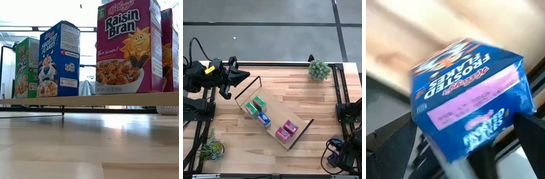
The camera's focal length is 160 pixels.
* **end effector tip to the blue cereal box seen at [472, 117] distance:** 1.6 centimetres.
